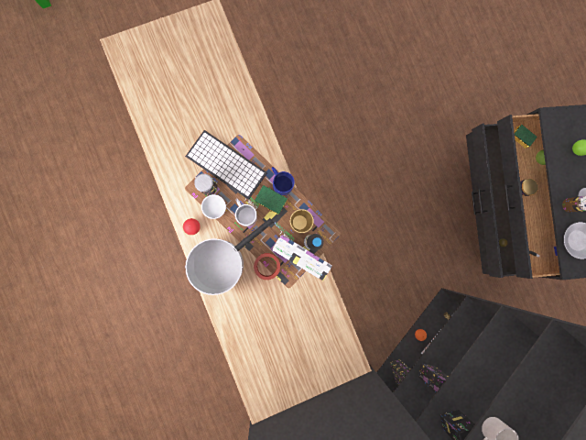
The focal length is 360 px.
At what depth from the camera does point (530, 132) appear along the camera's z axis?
1.803m

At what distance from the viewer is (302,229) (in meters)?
1.413

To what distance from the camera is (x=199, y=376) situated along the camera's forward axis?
6.974 feet

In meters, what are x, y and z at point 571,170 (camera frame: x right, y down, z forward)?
(1.329, -0.238, 1.724)

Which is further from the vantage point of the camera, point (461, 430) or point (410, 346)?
point (410, 346)

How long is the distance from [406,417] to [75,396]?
1936 mm

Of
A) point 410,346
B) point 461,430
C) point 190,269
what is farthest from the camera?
point 410,346

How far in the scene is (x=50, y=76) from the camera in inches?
85.87

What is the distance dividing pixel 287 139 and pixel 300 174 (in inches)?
9.10

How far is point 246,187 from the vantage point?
1.417 metres

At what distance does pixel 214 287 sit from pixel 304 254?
0.458m

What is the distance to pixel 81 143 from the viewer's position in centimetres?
216.8

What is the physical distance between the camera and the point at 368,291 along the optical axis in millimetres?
2215

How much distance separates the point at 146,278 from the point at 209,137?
1123 millimetres

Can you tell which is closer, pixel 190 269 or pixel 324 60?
pixel 190 269

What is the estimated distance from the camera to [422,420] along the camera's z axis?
5.212 feet

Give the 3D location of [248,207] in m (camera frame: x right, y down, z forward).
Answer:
(-0.175, -0.049, 1.422)

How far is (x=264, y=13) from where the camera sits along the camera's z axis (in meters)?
2.284

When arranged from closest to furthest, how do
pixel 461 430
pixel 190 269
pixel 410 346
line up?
pixel 190 269 → pixel 461 430 → pixel 410 346

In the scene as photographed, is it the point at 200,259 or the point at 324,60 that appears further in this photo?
the point at 324,60

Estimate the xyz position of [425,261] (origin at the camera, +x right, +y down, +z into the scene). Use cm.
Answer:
(82.2, 25.9, 224.8)

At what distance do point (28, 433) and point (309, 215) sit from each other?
2.095m

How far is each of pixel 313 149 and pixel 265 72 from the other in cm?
56.7
